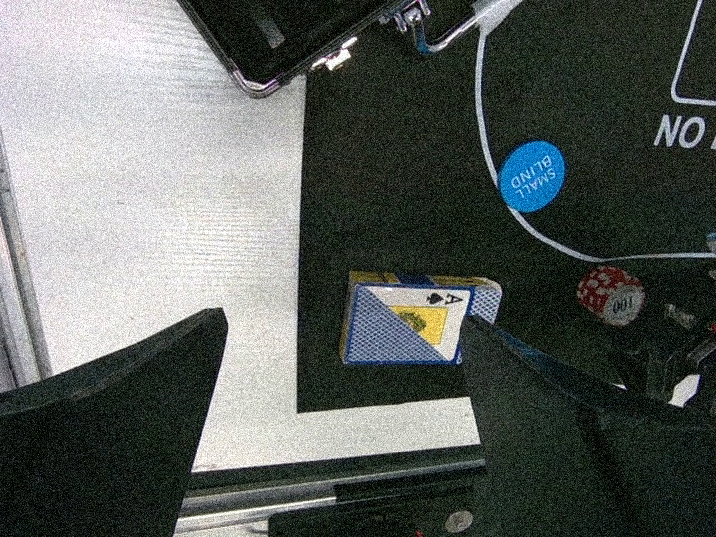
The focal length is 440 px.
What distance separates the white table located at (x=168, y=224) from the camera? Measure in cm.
28 cm
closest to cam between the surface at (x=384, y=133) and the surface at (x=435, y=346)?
The surface at (x=384, y=133)
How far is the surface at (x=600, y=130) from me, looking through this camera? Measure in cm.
31 cm
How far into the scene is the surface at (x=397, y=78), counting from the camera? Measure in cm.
27 cm
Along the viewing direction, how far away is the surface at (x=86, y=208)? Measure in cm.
26 cm
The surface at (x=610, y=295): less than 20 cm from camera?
No
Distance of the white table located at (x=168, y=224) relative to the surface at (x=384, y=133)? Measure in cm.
15 cm
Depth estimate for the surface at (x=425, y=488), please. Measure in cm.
42 cm
